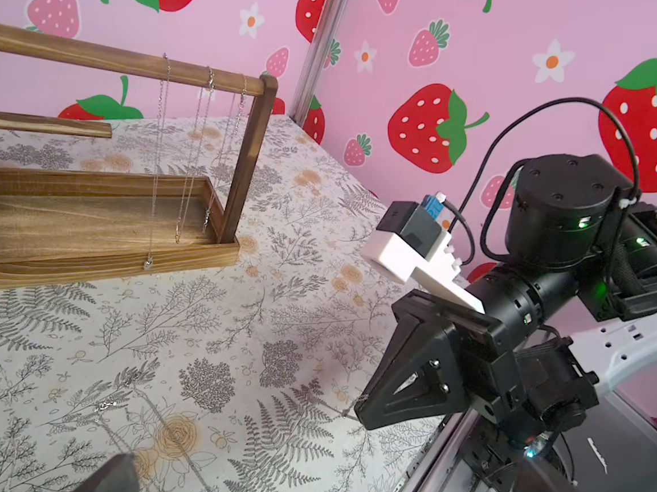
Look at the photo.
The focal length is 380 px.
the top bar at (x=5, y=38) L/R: left
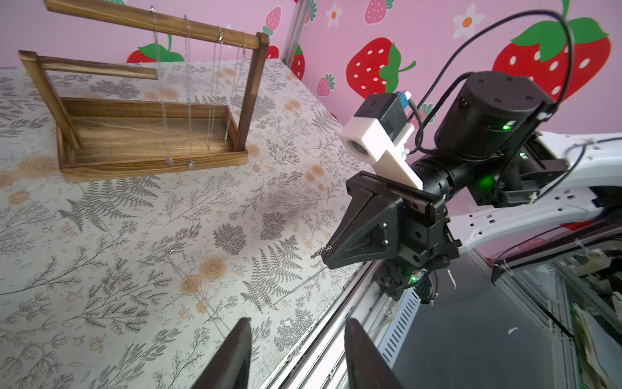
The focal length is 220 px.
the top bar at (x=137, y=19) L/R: left
